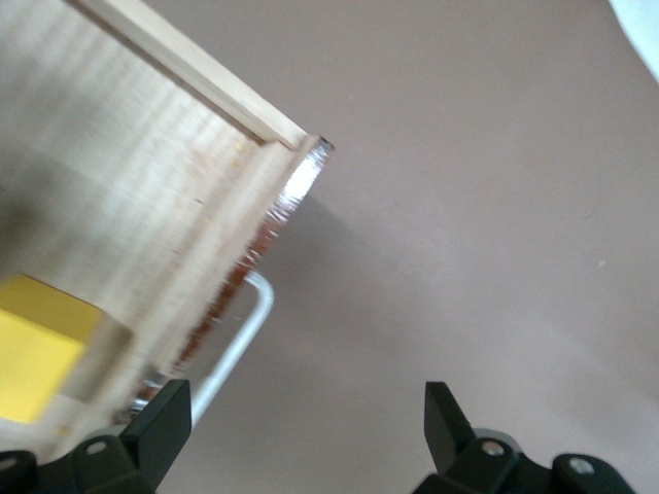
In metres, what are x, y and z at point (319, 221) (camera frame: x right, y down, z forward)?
(-0.013, -0.029, 0.393)

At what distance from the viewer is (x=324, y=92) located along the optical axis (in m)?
0.370

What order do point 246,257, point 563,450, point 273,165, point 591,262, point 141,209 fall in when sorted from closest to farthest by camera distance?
1. point 246,257
2. point 273,165
3. point 141,209
4. point 591,262
5. point 563,450

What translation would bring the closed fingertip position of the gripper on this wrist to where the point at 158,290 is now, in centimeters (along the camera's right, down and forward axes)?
(-10.0, -3.7, 8.6)

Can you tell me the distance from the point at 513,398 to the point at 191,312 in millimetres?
464

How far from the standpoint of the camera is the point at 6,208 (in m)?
0.221

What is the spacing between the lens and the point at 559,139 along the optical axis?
1.505ft

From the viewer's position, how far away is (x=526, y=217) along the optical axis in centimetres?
46.6

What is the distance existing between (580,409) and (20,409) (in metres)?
0.636

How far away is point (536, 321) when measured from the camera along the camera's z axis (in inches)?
19.77

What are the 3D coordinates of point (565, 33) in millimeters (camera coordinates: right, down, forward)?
(256, -239, 434)

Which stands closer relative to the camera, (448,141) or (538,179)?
(448,141)

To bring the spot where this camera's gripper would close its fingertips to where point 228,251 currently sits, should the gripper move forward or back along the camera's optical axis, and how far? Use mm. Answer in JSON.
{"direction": "forward", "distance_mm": 48}

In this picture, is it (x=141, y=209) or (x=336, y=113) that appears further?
(x=336, y=113)

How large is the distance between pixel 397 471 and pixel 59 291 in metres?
0.424

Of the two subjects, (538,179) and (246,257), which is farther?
(538,179)

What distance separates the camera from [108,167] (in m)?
0.230

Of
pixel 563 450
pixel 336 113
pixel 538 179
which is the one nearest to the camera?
pixel 336 113

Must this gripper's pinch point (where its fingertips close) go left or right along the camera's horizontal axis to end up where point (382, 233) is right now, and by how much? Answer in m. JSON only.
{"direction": "right", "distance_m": 0.062}

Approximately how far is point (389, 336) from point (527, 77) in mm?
320

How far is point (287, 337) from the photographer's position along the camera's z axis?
0.406 metres

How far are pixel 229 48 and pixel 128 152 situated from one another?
16.2 cm

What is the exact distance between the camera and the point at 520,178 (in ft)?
1.485

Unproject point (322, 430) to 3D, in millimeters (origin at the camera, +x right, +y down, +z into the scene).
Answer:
(-11, 198, 440)

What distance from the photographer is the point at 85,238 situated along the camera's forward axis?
0.770 ft

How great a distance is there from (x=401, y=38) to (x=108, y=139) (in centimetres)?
28.5

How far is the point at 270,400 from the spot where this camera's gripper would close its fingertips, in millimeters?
272
